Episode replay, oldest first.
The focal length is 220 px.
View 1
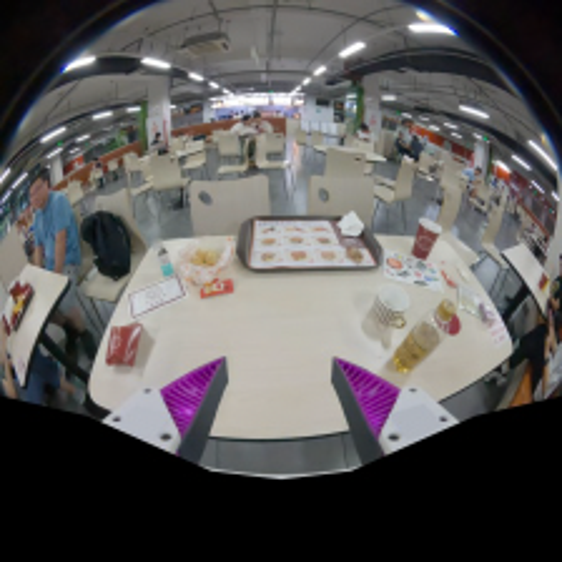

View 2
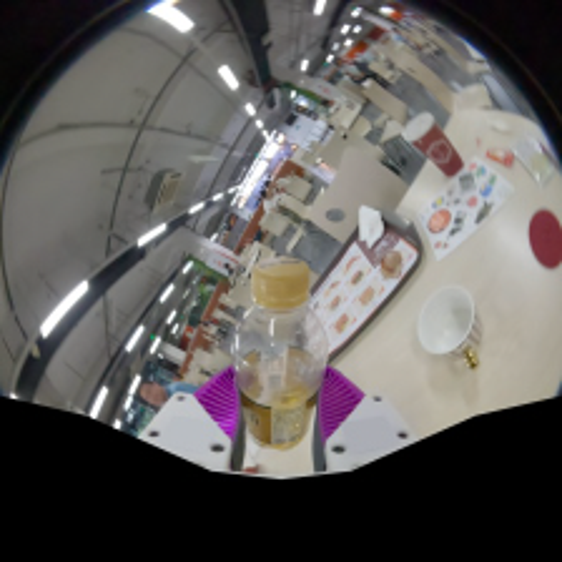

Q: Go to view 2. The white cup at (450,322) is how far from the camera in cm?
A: Around 22 cm.
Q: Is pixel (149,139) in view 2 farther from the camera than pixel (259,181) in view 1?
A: Yes.
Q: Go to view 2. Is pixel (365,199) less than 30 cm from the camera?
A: No.
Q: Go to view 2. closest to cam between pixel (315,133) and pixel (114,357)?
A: Pixel (114,357).
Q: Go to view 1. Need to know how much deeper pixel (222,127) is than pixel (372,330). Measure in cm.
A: Around 472 cm.
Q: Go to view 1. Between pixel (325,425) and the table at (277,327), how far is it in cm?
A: Around 21 cm.
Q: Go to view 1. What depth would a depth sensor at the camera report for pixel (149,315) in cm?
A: Around 43 cm.
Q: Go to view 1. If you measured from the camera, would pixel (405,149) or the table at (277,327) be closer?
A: The table at (277,327).
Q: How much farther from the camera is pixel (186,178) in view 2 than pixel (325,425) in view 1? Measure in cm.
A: 450 cm.
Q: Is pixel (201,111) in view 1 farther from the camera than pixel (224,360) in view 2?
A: Yes.
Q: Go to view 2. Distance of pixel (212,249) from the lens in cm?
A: Around 681 cm.
